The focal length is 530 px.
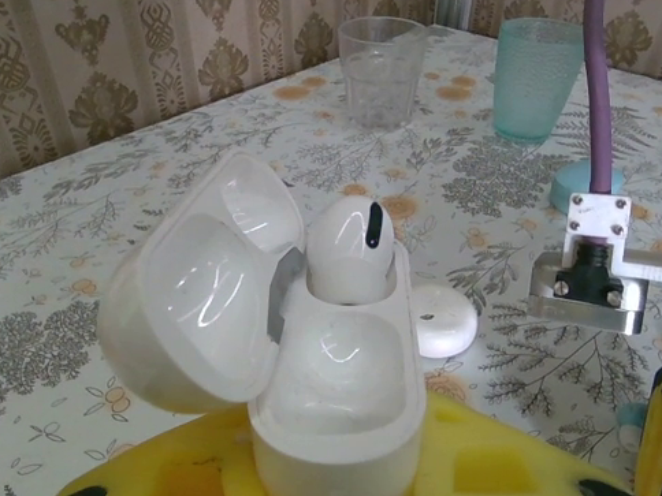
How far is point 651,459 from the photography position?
214 mm

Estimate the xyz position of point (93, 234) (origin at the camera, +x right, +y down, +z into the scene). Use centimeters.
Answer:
(-17.2, -1.0, 38.6)

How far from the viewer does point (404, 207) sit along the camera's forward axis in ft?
1.363

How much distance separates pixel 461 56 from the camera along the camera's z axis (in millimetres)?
690

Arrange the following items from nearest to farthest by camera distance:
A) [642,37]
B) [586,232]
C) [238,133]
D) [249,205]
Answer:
1. [249,205]
2. [586,232]
3. [238,133]
4. [642,37]

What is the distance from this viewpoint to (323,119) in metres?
0.538

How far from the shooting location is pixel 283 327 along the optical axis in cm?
7.2

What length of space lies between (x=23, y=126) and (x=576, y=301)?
45.7 centimetres

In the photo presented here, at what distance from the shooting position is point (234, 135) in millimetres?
509

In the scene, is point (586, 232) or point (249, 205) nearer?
point (249, 205)

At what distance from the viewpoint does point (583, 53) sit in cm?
44.8

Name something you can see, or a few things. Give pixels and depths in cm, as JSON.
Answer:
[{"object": "charging case", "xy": [341, 406], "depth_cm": 6.3}]

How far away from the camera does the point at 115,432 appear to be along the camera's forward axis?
26.2 cm

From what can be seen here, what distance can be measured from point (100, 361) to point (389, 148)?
30.8 cm

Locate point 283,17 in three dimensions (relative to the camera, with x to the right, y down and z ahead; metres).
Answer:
(-0.055, -0.269, 0.609)

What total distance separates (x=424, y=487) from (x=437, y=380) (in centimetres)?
23.4

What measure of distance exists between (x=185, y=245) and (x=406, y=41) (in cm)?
44.5

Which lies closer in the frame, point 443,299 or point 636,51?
point 443,299
